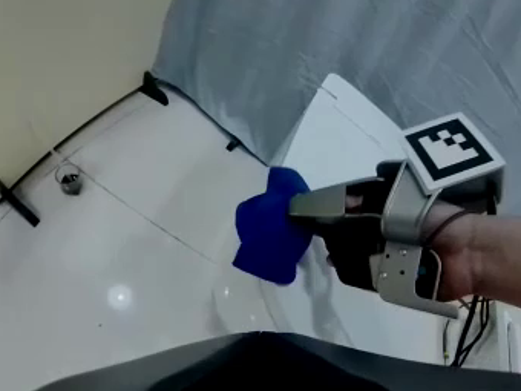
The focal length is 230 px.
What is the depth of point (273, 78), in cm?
76.1
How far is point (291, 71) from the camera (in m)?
0.719
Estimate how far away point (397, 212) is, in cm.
16.0
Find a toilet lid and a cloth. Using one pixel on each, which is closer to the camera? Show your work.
Toilet lid: pixel (331, 124), depth ~ 44.8 cm
Cloth: pixel (268, 229), depth ~ 24.8 cm
Compare the depths: 24.8 < 44.8
Closer to the camera: cloth
